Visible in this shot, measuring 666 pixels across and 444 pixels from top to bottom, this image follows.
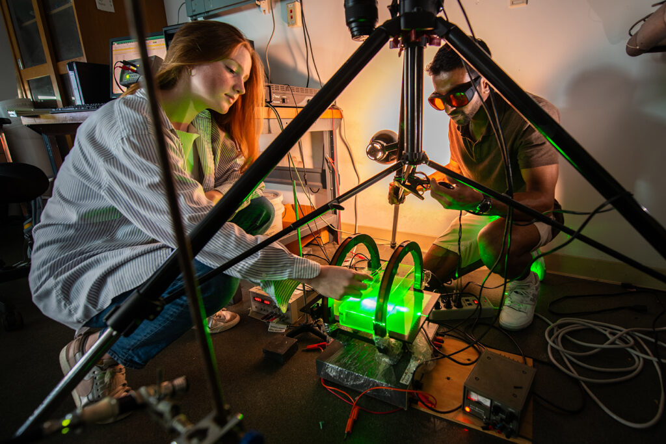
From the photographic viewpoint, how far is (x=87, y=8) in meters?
2.44

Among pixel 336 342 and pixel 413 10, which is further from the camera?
pixel 336 342

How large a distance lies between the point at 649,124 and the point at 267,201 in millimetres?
1654

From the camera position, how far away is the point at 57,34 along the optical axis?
8.90ft

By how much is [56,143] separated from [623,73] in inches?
129

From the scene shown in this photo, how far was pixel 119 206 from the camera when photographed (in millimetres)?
724

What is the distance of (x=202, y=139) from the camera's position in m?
1.13

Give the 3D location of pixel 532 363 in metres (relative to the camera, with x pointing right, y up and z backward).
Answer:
(0.68, -0.48, -1.12)

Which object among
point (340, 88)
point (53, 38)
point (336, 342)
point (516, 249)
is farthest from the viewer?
point (53, 38)

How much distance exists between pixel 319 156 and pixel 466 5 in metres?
1.18

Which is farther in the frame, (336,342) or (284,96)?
(284,96)

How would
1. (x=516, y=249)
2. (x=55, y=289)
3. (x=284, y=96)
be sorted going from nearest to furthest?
(x=55, y=289) → (x=516, y=249) → (x=284, y=96)

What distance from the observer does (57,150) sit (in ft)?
7.39

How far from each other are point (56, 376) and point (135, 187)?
96 cm

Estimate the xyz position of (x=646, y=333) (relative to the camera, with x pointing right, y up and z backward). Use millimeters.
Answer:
(1165, -416, -1229)

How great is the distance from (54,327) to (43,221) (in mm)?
871

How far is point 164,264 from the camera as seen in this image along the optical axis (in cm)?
45

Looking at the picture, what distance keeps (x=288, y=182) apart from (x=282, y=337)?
4.61 feet

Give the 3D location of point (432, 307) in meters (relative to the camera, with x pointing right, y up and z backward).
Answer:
(0.31, -0.27, -1.04)

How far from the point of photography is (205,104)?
3.24 feet

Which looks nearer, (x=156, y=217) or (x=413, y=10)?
(x=413, y=10)

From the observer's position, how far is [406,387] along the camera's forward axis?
2.97ft

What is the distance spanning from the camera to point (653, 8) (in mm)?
1319
